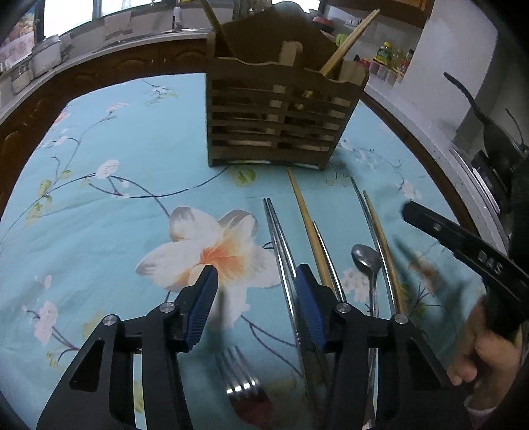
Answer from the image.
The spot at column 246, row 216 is 0 millimeters above the table.
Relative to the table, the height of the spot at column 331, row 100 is 89 millimeters.
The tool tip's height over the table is 22 millimeters.
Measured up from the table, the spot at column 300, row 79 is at 103 millimeters.
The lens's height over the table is 149 millimeters.
